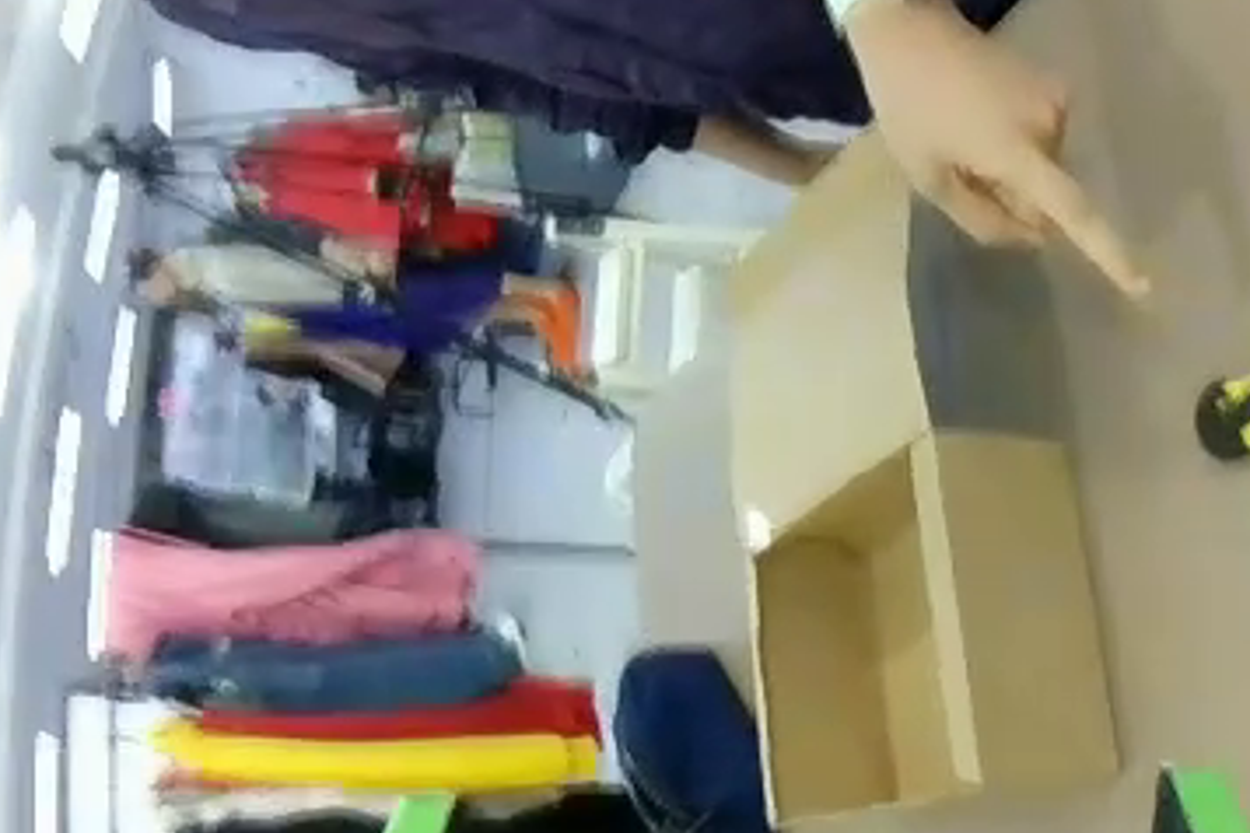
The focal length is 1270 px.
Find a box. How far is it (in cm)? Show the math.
Location: (842, 442)
Edges: (854, 145), (945, 801)
Span in pixels = sqrt((945 - 854)^2 + (801 - 145)^2) = 662 px
Actual span ≈ 40.3 cm
Distance from the camera = focal length * actual span / span in pixels = 1270 * 40.3 / 662 = 77.3 cm
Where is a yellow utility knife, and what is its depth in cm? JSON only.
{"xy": [1248, 414], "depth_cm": 53.4}
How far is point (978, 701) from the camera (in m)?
0.585
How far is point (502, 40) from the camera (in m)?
0.780
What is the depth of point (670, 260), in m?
3.167
